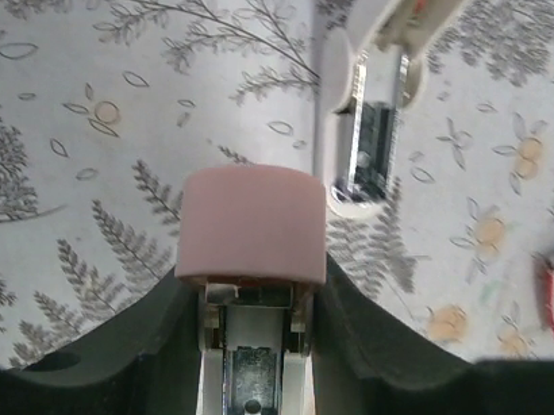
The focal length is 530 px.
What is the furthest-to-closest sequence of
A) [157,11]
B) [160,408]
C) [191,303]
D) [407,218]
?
[407,218]
[157,11]
[191,303]
[160,408]

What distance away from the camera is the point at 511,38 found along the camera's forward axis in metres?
0.196

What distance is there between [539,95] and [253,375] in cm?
15.9

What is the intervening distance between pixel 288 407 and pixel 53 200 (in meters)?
0.101

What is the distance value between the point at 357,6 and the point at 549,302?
0.154m

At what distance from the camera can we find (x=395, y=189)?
0.201m

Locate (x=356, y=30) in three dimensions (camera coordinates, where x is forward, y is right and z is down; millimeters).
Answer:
(155, 23, -53)

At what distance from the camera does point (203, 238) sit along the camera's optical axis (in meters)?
0.110

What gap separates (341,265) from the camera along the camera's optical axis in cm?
20.4

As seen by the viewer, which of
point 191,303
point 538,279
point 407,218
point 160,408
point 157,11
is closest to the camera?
point 160,408

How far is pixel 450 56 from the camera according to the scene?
0.192m

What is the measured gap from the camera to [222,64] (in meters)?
0.173

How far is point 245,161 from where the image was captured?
184 mm

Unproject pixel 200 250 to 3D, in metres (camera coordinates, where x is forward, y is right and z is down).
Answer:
(0.109, -0.016, 0.009)

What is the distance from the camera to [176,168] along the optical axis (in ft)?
0.587

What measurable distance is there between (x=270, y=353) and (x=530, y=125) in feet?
0.484

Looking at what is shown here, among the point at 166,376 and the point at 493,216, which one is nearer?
the point at 166,376

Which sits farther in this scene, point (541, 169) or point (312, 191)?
point (541, 169)

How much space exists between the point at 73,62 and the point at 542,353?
23.0 cm

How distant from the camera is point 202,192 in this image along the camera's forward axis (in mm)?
112

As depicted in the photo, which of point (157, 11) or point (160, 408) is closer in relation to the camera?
point (160, 408)

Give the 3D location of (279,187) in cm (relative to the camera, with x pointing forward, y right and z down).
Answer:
(11.2, 0.0, -0.4)
